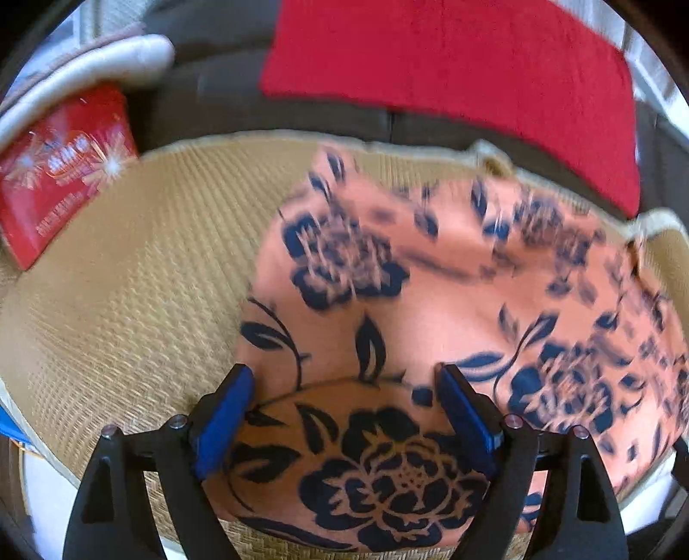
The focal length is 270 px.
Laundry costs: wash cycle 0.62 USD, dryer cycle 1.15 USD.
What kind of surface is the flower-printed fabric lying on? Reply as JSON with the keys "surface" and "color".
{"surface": "woven mat", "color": "tan"}
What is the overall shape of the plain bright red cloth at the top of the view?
Roughly rectangular
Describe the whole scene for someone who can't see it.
A piece of peach-orange fabric with dark blue flowers lies on a tan woven surface, with the two dark fingers of a gripper reaching in from the bottom. Behind it, a bright red cloth lies over dark cushioned upholstery. A shiny red packet sits at the left edge.
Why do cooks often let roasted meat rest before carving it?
Resting helps the meat hold on to its juices when it is cut.
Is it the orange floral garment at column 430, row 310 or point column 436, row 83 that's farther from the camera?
point column 436, row 83
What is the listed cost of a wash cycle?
0.62 USD
